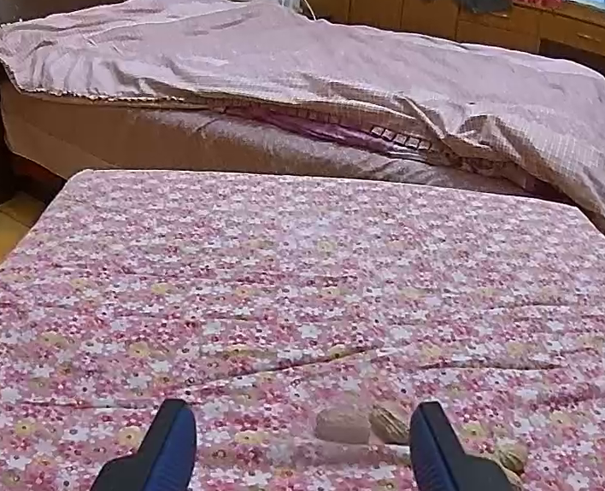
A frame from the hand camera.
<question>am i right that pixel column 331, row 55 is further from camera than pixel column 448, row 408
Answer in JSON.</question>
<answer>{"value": true}</answer>
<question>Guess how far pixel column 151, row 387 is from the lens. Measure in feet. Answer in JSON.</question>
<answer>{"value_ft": 0.9}</answer>
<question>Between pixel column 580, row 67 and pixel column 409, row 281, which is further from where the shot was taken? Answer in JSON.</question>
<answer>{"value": "pixel column 580, row 67"}</answer>
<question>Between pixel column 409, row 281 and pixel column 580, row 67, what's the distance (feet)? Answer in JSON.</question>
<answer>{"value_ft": 6.5}</answer>
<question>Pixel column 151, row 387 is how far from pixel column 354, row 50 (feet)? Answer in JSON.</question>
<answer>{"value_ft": 5.4}</answer>
